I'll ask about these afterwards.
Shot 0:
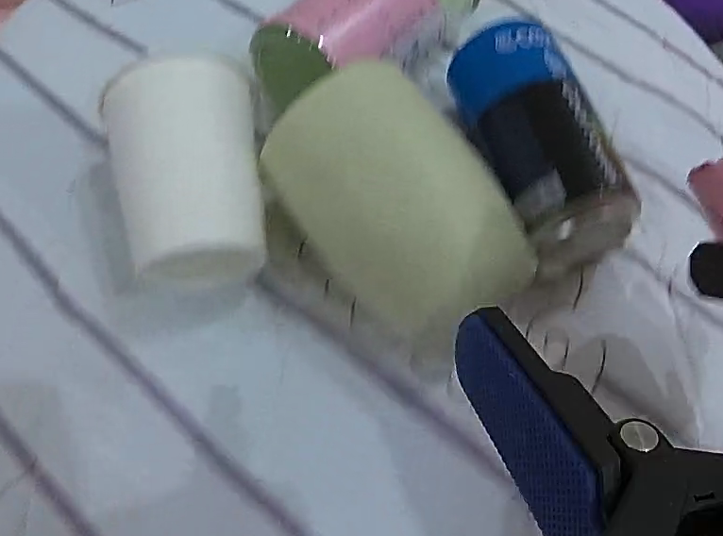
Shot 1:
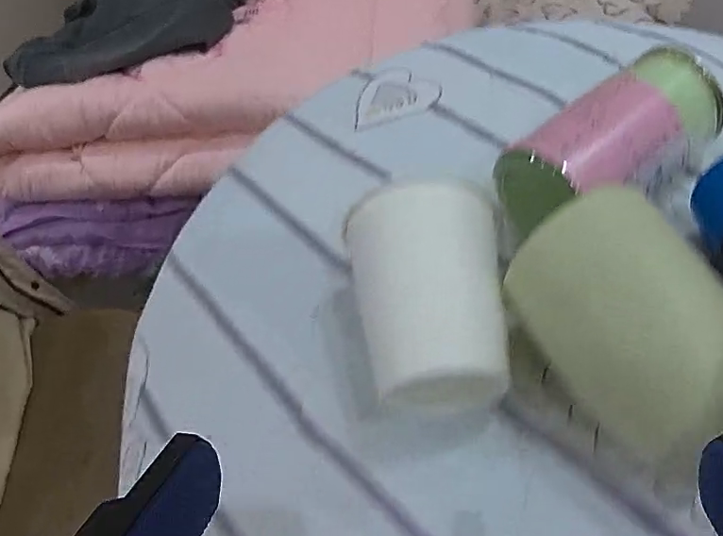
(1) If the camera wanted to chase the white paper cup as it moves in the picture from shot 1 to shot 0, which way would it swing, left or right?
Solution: left
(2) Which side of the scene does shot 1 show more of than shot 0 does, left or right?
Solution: left
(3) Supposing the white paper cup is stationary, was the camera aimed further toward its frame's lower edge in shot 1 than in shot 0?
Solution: no
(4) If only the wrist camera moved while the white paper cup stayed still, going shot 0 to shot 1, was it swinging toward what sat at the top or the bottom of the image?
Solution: the top
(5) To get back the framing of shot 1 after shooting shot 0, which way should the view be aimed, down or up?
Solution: up
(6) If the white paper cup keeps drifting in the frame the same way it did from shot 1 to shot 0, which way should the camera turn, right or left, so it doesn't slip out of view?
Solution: left
